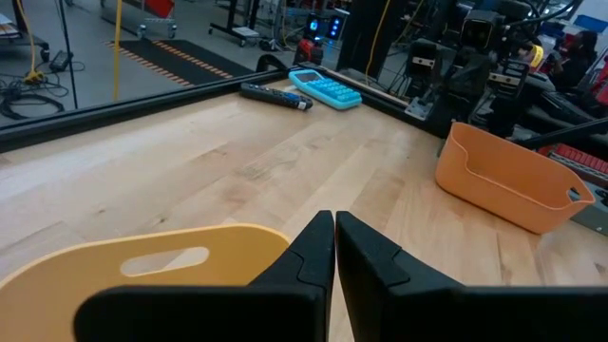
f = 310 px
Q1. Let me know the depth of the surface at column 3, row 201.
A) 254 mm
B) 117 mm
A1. A

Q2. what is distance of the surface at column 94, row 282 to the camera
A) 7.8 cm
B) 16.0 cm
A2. B

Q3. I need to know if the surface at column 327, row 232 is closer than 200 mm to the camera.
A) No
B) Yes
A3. B

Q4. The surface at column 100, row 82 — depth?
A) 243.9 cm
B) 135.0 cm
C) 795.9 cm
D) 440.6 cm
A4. A

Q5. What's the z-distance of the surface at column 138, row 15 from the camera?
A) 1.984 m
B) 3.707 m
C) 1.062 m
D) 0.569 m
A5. B

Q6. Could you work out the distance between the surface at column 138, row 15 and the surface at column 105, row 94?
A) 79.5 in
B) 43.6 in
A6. A

